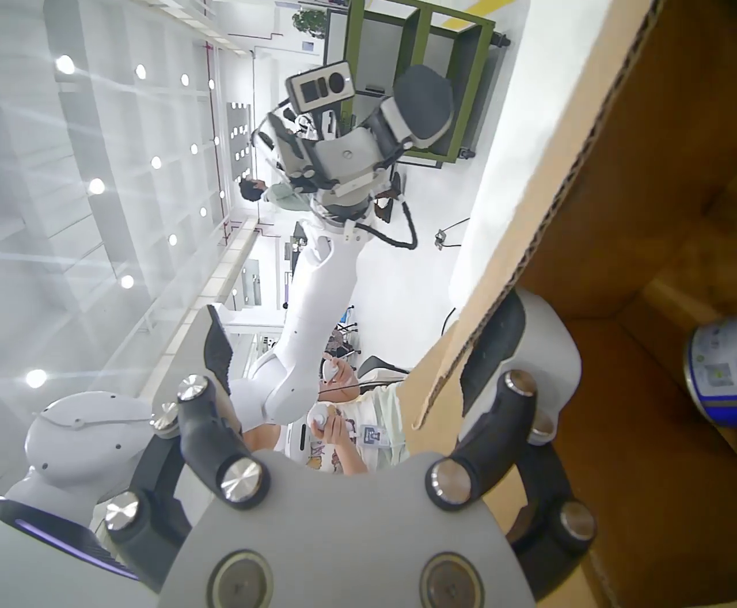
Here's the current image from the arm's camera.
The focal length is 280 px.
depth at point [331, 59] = 143.8 cm
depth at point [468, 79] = 130.7 cm
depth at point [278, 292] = 603.2 cm
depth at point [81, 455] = 28.1 cm
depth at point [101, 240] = 394.8 cm
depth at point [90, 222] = 376.3 cm
